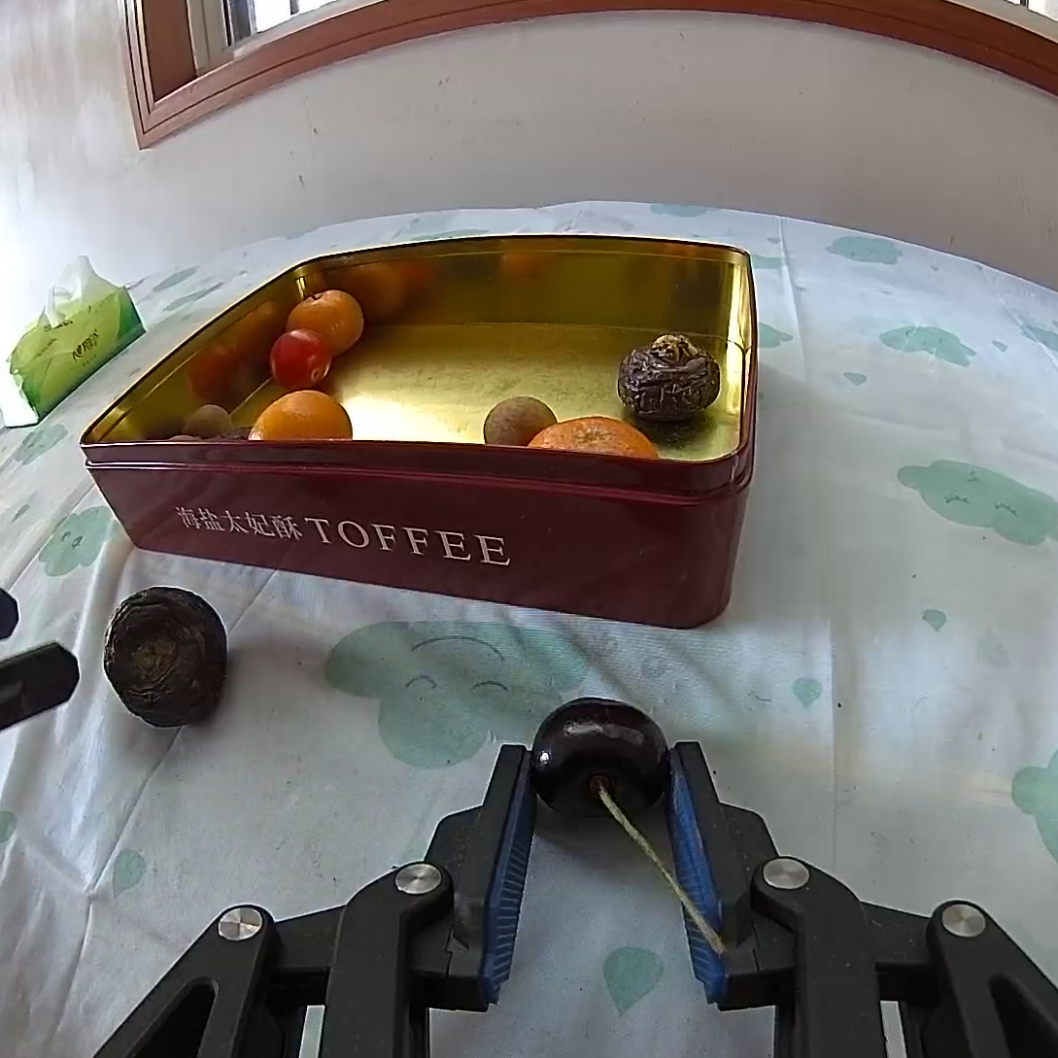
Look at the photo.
Tell me the distance from the camera to the dark cherry at (599,750).
11.1 centimetres from the camera.
In the real world, how wide is the dark cherry at (599,750)?
Approximately 2.7 centimetres.
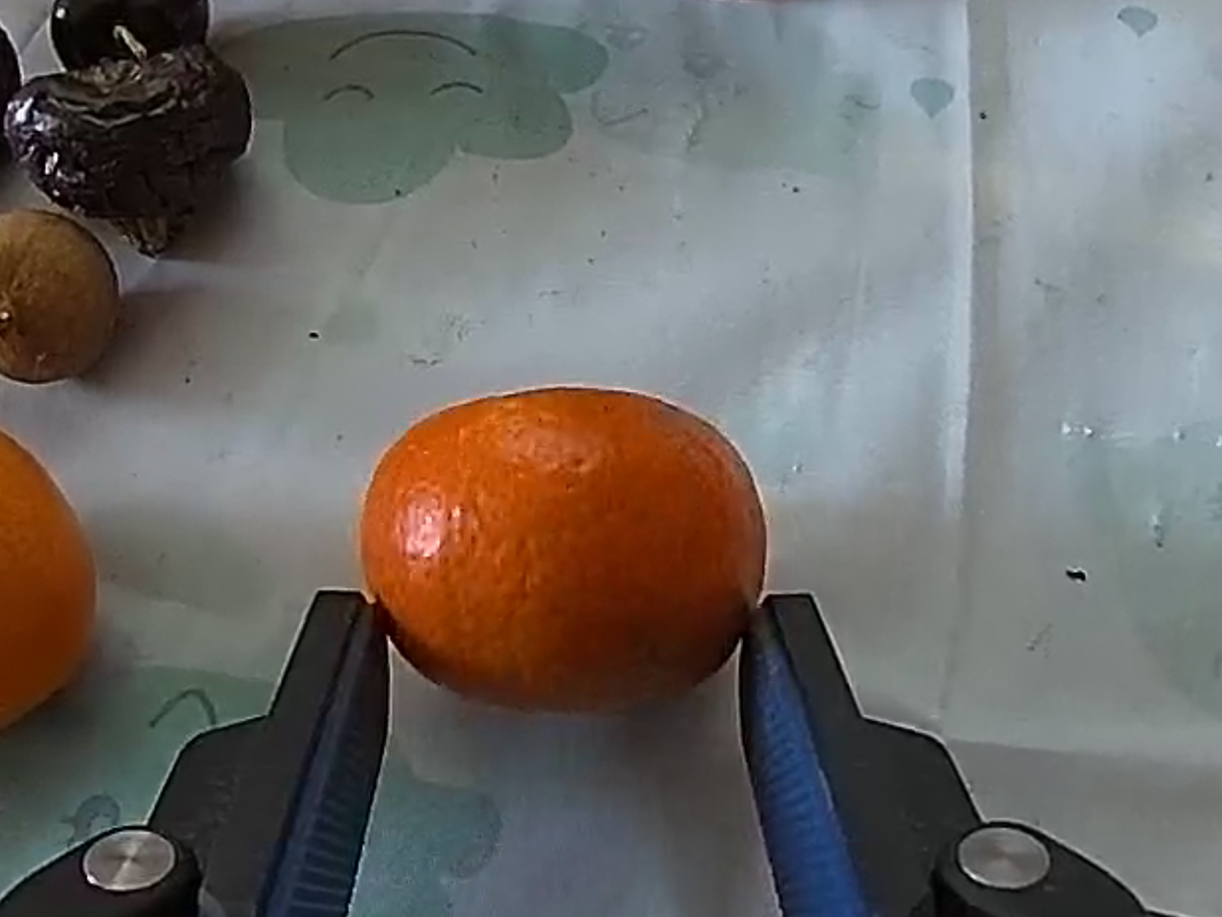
Tell me the distance from the camera to the mandarin at (563,539).
10.5 centimetres from the camera.
In the real world, how wide is the mandarin at (563,539)?
Approximately 4.0 centimetres.
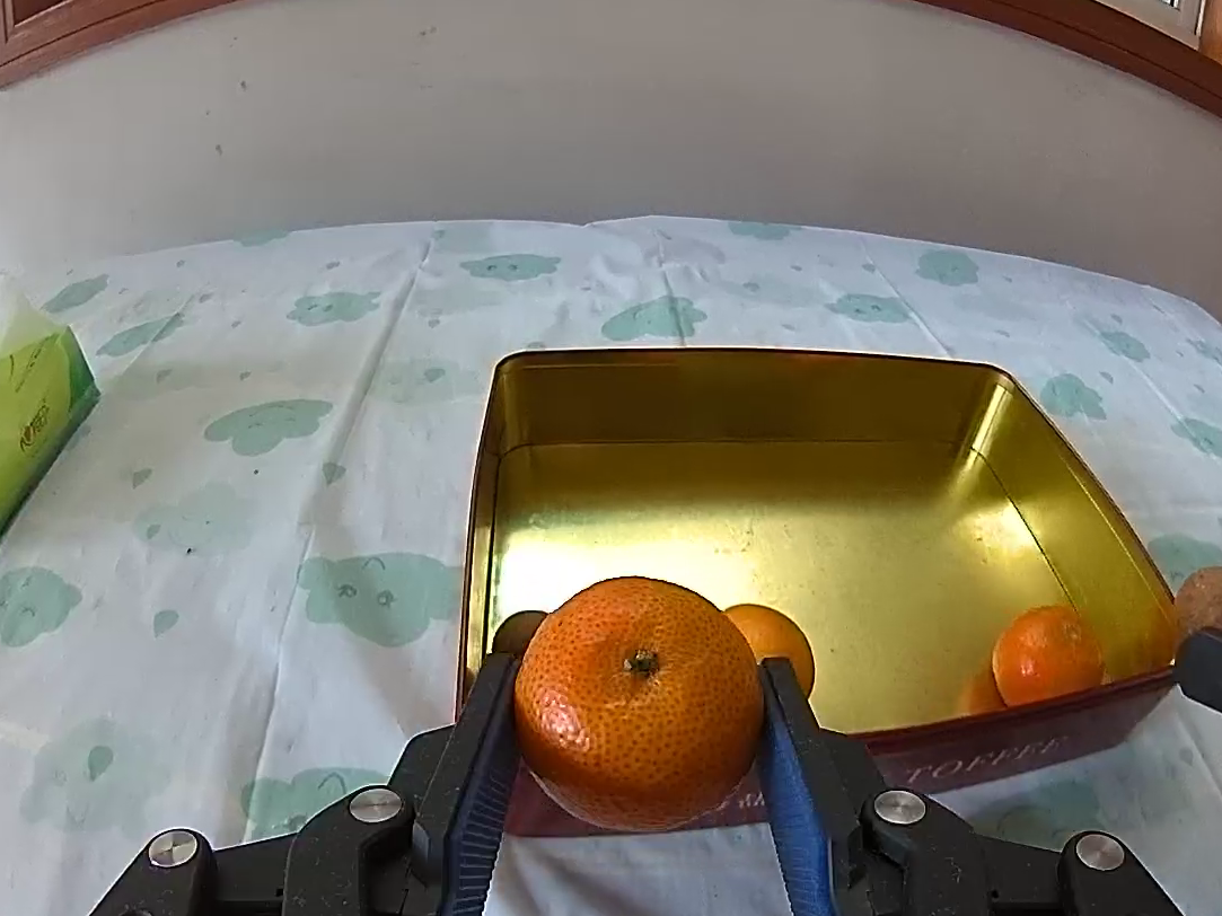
Tell me the distance from the camera to the mandarin at (636,698).
9.6 centimetres from the camera.
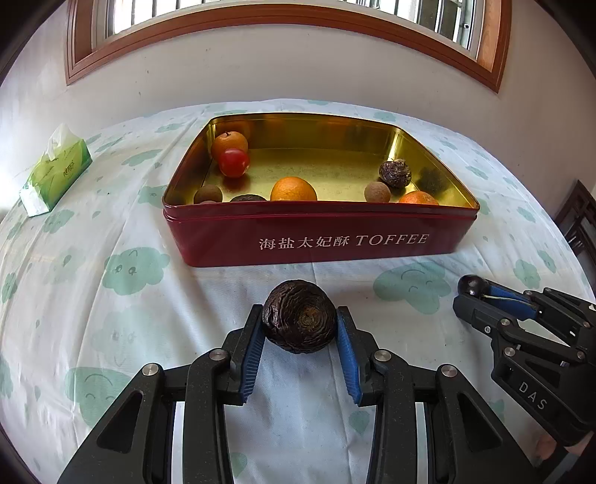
Tell me the distance from the camera to the red fruit at (234,162).
20.1 centimetres from the camera.
